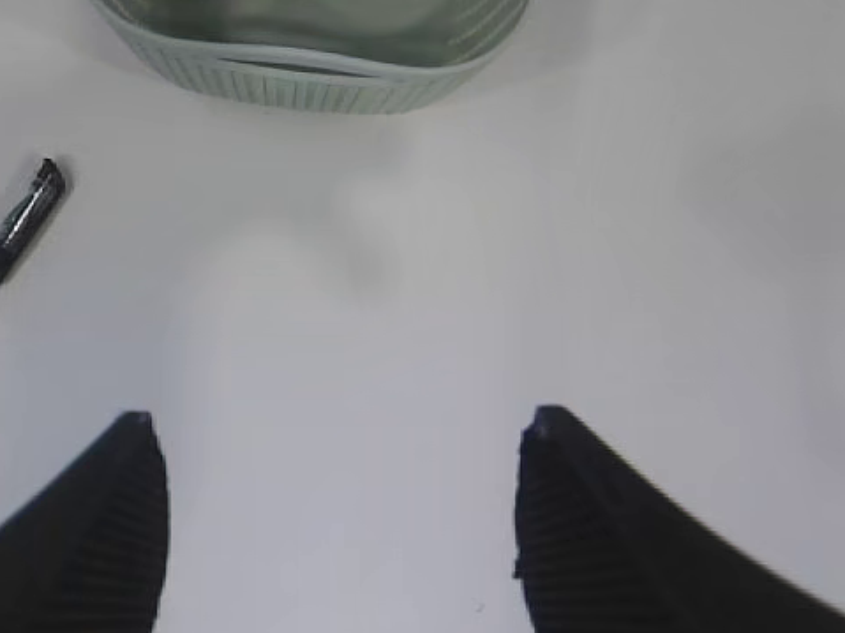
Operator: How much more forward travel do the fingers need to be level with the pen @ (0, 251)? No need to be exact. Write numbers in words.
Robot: Two hundred eight millimetres
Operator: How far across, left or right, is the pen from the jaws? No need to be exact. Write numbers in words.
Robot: Left one hundred twenty-six millimetres
